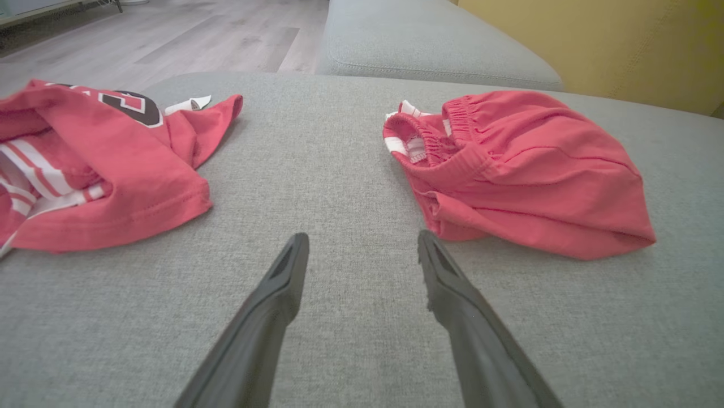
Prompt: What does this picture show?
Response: Two dark gripper fingers reach over a grey upholstered surface with a piece of red and white clothing on each side.

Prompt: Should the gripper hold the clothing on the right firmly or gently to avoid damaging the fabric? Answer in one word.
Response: Gently

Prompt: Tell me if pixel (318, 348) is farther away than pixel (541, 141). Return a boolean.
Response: False

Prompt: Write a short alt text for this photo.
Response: Two crumpled red garments lie on a grey fabric surface in front of a gripper.

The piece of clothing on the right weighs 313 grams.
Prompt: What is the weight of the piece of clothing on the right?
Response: 313 grams

